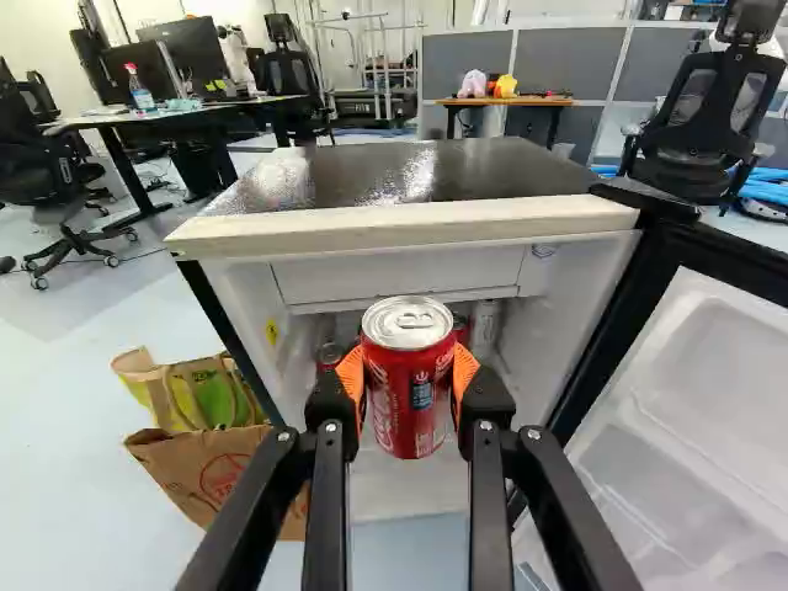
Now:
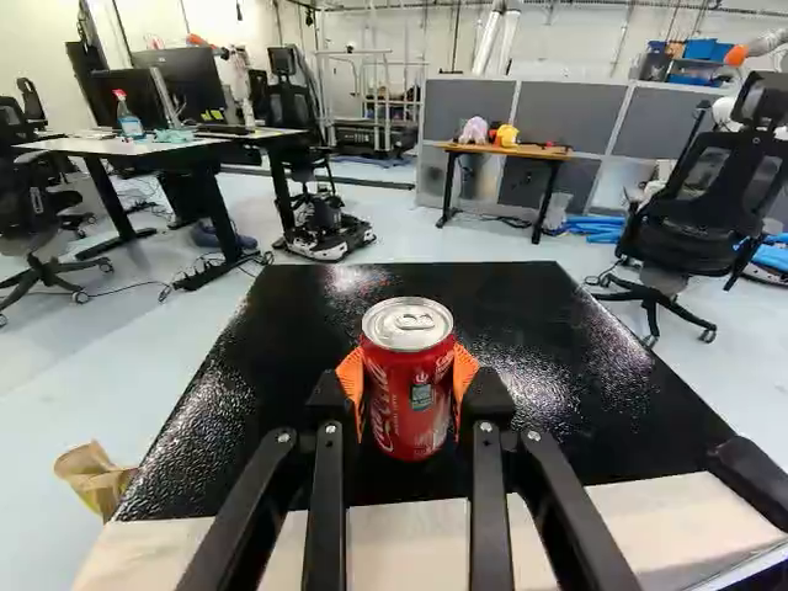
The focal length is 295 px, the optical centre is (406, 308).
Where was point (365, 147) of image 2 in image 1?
[366, 118]
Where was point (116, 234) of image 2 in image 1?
[137, 210]
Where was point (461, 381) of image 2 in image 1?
on the gripper
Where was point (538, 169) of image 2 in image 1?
[539, 120]
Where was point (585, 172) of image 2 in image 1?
[587, 120]
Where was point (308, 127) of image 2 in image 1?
[308, 92]
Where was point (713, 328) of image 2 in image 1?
hidden
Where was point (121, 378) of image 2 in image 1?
[157, 322]
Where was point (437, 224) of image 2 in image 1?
hidden
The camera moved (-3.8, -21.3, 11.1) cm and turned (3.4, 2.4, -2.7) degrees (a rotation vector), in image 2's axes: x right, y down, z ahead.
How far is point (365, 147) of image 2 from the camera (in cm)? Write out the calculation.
Match in image 1: (366, 118)
Lens distortion: small
Without the rotation = (366, 118) rotated by (-3.4, -2.4, 2.7) degrees = (363, 139)
Shift in y = 139 − 147 = -8 px, too small to triangulate
Depth by eye ≈ 519.8 cm
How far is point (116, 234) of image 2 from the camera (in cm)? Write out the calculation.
Match in image 1: (137, 210)
Lens distortion: small
Without the rotation = (137, 210) rotated by (-3.4, -2.4, 2.7) degrees = (124, 213)
Shift in y = 213 − 234 = -21 px
Pixels from centre = 213 − 308 = -95 px
Depth = (focal length × move down − pixels from centre × move ahead) / shift = (295 × (-21.3) − (-95) × 11.1) / (-21) = (-6283.5 − (-1054.5)) / (-21) = -5229 / (-21) = 249.0 cm
